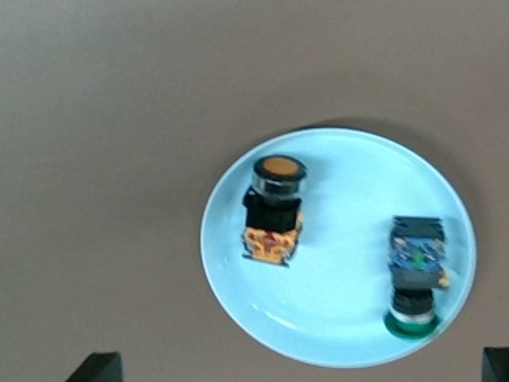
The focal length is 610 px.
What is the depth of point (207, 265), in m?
0.420
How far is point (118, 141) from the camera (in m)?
0.414
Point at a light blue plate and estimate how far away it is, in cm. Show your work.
Position in the image: (317, 312)
Endpoints: (202, 248), (475, 248)
Span in pixels = 475 − 202 = 273 px
Actual span ≈ 18.4 cm
Depth = focal length × actual span / span in pixels = 610 × 18.4 / 273 = 41.1 cm
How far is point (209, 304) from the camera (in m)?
0.455
